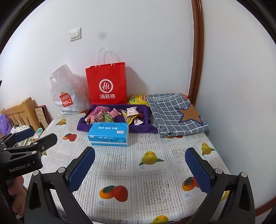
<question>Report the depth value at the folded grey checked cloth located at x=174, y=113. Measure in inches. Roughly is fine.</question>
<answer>22 in</answer>
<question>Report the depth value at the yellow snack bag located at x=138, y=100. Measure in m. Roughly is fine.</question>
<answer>0.66 m</answer>
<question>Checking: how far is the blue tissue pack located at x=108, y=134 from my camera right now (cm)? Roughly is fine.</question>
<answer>37 cm</answer>
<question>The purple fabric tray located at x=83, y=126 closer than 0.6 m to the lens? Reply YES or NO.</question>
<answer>YES</answer>
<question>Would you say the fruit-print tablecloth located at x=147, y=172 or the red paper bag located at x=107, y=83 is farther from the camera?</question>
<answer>the red paper bag</answer>
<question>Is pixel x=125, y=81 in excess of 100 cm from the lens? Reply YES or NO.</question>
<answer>NO</answer>
